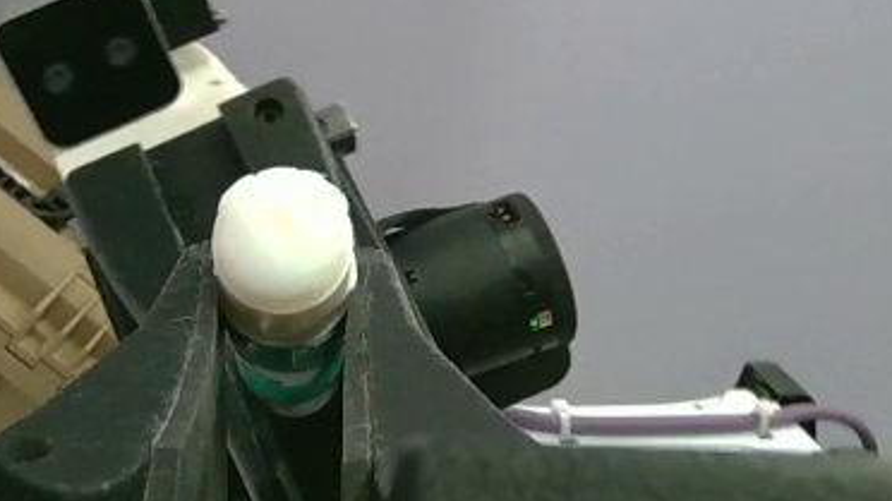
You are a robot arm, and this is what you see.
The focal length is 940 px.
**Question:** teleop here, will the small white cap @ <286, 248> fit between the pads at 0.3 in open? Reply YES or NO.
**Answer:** NO.

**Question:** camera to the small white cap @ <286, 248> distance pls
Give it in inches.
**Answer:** 5 in.

